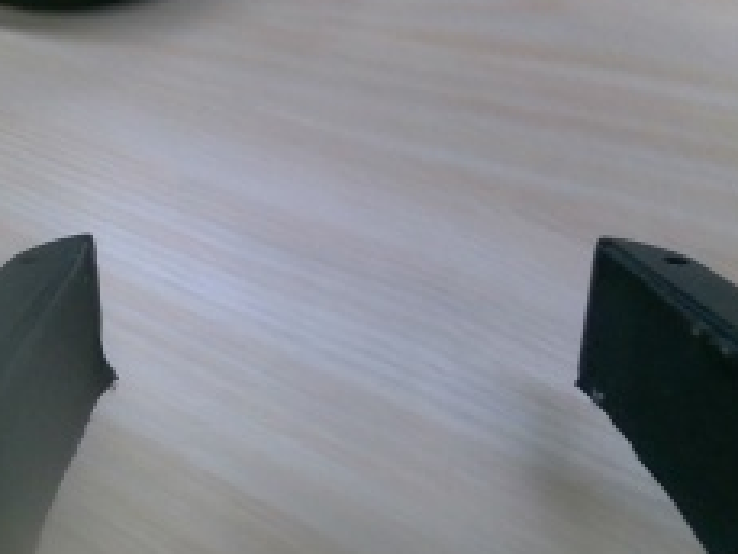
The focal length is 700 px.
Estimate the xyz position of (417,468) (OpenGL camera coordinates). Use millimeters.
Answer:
(8, -36, -136)

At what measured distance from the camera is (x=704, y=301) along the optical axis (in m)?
0.084

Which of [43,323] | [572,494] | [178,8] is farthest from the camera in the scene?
[178,8]

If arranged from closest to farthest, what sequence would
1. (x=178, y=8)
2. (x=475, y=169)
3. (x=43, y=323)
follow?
(x=43, y=323), (x=475, y=169), (x=178, y=8)

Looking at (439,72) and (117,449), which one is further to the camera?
(439,72)

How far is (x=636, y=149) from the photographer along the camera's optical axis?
0.154 m

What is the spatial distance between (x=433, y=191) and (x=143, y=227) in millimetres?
68

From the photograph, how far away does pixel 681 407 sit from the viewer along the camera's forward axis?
85 millimetres

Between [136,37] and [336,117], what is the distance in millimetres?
64

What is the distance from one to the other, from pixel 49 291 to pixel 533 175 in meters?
0.107

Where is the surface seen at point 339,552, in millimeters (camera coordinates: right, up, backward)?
(-6, -50, -132)

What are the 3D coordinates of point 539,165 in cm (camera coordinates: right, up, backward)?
(3.6, 2.4, -15.5)

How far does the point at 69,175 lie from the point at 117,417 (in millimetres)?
64

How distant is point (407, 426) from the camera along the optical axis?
0.456 ft

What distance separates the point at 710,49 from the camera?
16.1cm

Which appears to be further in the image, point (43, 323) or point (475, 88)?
point (475, 88)

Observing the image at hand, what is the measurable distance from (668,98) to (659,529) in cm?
8.8

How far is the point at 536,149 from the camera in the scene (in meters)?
0.157

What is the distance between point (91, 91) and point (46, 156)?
22mm

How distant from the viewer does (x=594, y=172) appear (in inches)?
6.05

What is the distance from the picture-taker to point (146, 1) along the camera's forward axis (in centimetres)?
18.6

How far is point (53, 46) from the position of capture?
184 millimetres

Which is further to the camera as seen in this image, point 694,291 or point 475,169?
point 475,169
